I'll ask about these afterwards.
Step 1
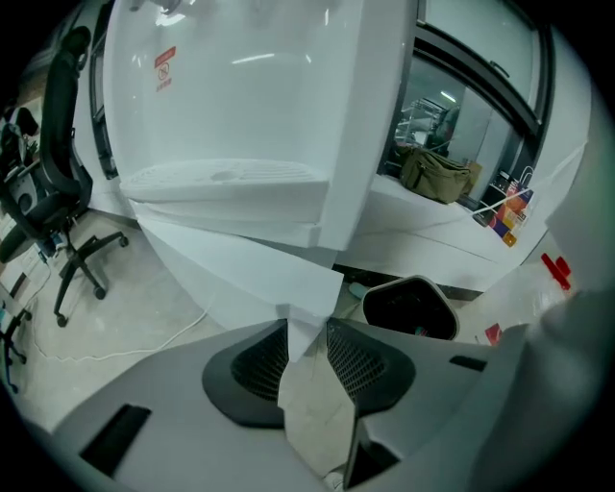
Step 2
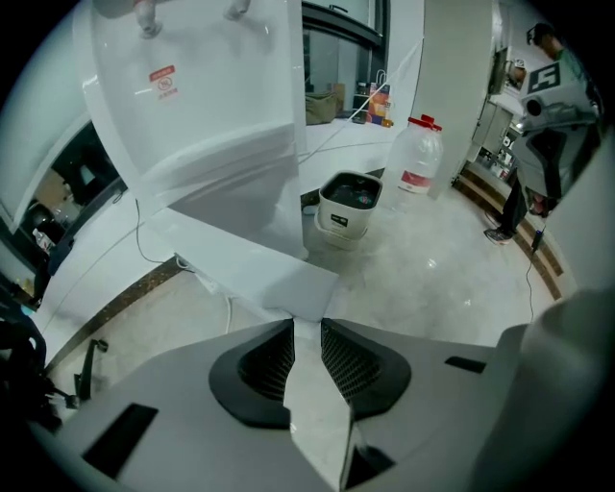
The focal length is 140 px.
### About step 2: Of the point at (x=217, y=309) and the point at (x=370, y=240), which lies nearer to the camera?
The point at (x=217, y=309).

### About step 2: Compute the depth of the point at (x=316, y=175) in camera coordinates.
658mm.

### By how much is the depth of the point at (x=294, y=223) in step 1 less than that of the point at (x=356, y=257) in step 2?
472mm.

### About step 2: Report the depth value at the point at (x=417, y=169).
524mm.

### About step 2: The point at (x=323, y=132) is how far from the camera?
526mm.

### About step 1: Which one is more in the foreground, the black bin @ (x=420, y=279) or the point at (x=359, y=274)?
The black bin @ (x=420, y=279).

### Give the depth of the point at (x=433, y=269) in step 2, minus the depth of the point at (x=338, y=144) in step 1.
453mm.

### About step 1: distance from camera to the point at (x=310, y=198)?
91mm.

